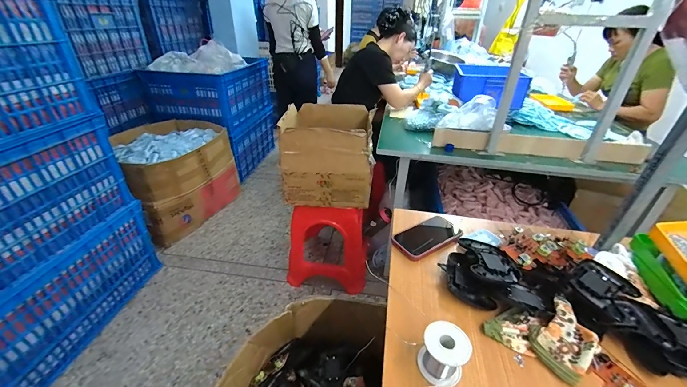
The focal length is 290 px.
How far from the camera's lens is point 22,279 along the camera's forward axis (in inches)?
36.77

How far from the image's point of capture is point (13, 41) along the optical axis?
0.839 m

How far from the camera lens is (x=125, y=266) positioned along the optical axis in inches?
51.51

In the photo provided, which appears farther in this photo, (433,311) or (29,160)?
(29,160)

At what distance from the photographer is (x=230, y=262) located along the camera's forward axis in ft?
5.301

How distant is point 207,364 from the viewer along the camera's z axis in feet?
3.744

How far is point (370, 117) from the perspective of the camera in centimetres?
131.7

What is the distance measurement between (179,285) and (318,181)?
0.932 meters

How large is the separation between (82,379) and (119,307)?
0.306 metres

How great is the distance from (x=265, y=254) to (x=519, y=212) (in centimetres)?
136.6

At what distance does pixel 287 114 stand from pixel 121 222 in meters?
0.860

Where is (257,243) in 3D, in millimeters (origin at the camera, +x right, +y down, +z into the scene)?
(-523, 300, 1745)

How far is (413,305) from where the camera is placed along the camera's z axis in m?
0.525

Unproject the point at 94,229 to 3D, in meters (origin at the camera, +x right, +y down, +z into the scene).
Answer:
(-0.993, 0.145, 1.152)

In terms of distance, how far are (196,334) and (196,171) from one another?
34.54 inches

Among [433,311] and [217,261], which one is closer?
[433,311]

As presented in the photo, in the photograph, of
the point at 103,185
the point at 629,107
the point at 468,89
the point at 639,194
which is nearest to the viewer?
the point at 639,194

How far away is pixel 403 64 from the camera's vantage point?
2.657 metres

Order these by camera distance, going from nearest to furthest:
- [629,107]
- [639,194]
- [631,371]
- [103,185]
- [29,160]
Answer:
1. [631,371]
2. [639,194]
3. [29,160]
4. [103,185]
5. [629,107]

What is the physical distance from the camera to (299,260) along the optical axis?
1454mm

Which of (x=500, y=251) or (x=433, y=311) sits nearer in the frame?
(x=433, y=311)

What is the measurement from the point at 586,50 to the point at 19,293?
2.846 meters

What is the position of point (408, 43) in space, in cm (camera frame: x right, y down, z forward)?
(36.7, -85.1, 163.8)
